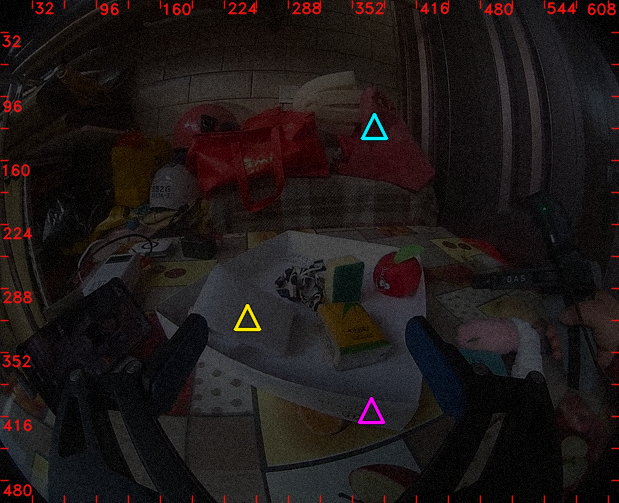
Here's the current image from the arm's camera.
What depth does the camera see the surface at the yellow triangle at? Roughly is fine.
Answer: 19cm.
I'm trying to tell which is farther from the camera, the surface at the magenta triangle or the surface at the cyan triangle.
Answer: The surface at the cyan triangle.
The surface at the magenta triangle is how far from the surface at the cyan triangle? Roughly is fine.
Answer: 72cm.
